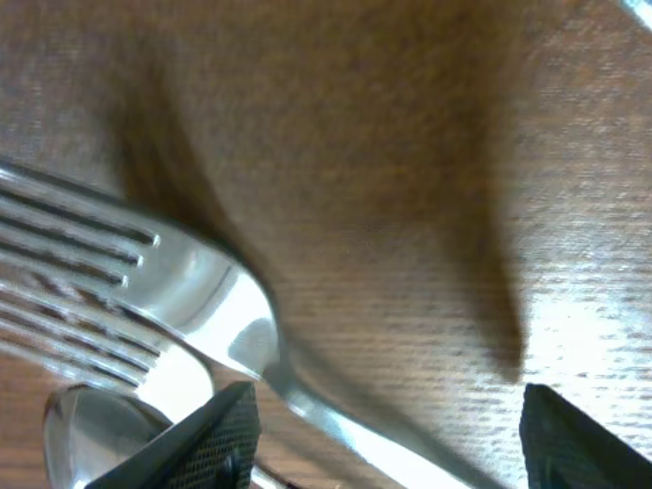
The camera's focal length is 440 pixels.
in-hand camera vertical offset from the gripper's centerline to the thin metal utensil located at (94, 347) (metres; use signs: + is down)	-0.003
required lateral move for the thin metal utensil located at (94, 347)	left
